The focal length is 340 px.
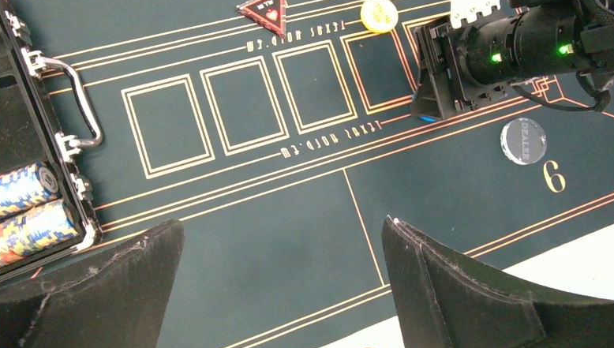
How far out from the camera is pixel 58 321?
0.222ft

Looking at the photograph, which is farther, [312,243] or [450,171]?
[450,171]

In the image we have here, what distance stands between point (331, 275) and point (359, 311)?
0.055m

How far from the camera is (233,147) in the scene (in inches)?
15.85

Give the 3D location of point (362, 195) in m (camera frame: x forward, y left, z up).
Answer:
(0.421, -0.068, -0.026)

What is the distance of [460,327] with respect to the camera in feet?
0.270

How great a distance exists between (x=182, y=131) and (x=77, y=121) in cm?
11.4

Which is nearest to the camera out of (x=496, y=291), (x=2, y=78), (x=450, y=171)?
(x=496, y=291)

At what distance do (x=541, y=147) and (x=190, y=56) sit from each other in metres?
0.479

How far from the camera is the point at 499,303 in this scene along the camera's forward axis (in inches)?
2.64

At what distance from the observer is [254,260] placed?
38.8 centimetres

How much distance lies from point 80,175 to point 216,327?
217 mm

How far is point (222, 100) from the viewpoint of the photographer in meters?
0.409

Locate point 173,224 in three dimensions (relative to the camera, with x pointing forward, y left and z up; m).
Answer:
(0.136, 0.054, -0.020)

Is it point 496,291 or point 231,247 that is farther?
point 231,247

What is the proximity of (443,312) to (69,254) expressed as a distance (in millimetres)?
363

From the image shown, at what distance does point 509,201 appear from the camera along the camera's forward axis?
45.5 centimetres

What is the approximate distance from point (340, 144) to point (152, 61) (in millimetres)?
245

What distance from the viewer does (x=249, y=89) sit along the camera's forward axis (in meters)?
0.416

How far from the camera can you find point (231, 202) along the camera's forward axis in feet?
1.290

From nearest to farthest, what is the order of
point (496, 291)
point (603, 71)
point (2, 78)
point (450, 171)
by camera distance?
point (496, 291) → point (603, 71) → point (2, 78) → point (450, 171)

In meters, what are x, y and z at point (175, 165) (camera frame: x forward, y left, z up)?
(0.388, 0.151, 0.010)

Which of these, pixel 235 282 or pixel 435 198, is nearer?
pixel 235 282
